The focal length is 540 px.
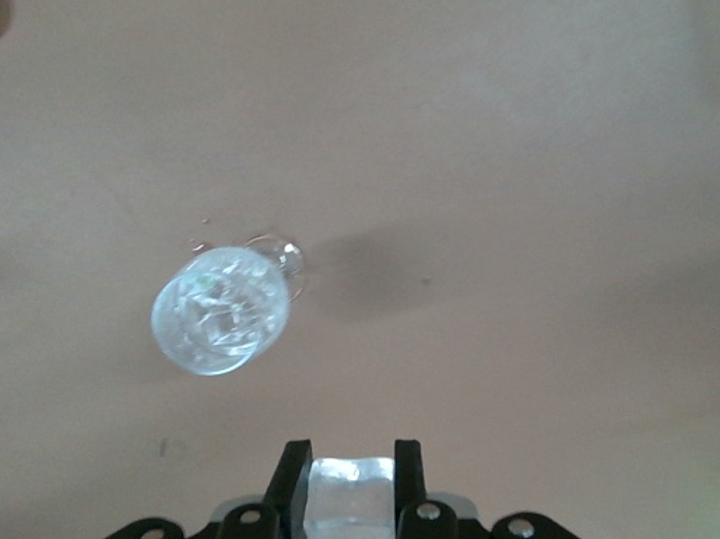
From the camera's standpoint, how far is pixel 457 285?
0.507 m

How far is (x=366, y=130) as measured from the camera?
0.489m

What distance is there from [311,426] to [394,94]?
1.069 feet

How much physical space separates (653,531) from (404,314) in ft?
1.146

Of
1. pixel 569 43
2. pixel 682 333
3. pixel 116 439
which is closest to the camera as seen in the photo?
pixel 569 43

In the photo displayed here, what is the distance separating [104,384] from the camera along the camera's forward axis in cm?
53.5

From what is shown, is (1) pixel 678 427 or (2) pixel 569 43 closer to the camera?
(2) pixel 569 43

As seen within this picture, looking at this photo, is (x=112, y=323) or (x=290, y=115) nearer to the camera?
(x=290, y=115)

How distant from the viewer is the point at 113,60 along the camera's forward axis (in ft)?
1.599

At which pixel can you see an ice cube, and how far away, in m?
(347, 507), 0.139 m

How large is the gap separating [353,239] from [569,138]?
0.218 meters

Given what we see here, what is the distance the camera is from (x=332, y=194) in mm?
499

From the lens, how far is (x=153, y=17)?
0.481 m

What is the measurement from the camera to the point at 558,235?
0.496 meters

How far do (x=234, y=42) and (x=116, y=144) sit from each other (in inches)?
5.53

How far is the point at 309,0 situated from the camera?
47.4 centimetres

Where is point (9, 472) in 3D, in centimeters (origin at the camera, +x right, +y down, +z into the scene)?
(-35.1, 20.4, 55.5)

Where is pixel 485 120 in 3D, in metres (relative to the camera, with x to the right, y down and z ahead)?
(0.114, -0.134, 0.483)
